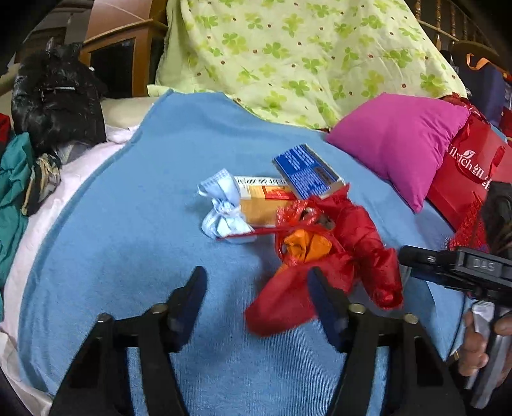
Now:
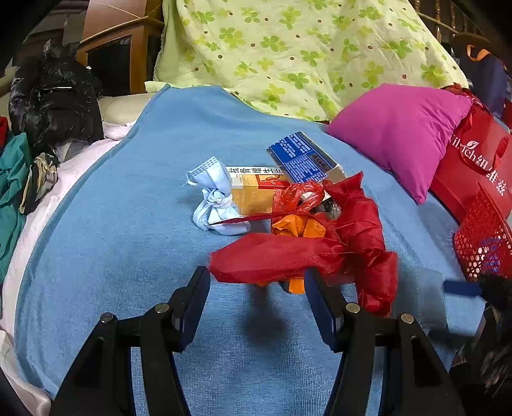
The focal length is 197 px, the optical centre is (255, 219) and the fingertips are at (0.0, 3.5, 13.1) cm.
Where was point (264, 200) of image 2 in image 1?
[270, 211]
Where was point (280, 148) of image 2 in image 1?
[285, 160]
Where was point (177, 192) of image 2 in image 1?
[185, 200]
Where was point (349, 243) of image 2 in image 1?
[353, 249]
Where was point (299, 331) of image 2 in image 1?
[304, 332]
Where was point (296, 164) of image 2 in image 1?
[301, 176]
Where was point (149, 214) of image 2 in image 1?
[157, 221]
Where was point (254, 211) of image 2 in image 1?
[261, 220]
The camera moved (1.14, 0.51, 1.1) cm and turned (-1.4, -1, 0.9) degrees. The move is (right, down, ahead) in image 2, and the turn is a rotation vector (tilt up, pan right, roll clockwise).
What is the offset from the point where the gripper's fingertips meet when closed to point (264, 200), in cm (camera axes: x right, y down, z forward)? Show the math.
Match in image 1: (270, 211)
Lens distortion: small
With the camera's turn undone = (270, 211) rotated by (1.4, 1, -0.9) degrees = (273, 206)
Disparity in x = 273 − 264 = 9 px, too small to triangulate
Estimated depth ≈ 21.7 cm
Right of the camera = (x − centre x) × depth ÷ focal length = (264 − 255) × 21.7 ÷ 197 = 1.0 cm
Down from the camera = (y − centre y) × depth ÷ focal length = (200 − 219) × 21.7 ÷ 197 = -2.1 cm
Offset = (right, down, depth) − fingertips = (1.0, -2.1, 21.7) − (0.0, 3.5, 13.1) = (1.0, -5.6, 8.6) cm
Between the fingers? no
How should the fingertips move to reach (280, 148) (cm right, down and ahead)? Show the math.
Match in image 1: (285, 160)
Lens distortion: small
With the camera's turn undone = (285, 160) rotated by (1.4, 1, -0.9) degrees = (288, 154)
Disparity in x = 288 − 280 = 8 px, too small to triangulate
Estimated depth ≈ 23.0 cm
Right of the camera ≈ 3.1 cm
Down from the camera ≈ -8.8 cm
Offset = (right, down, depth) − fingertips = (3.1, -8.8, 23.0) − (0.0, 3.5, 13.1) = (3.1, -12.3, 9.9) cm
Between the fingers? no
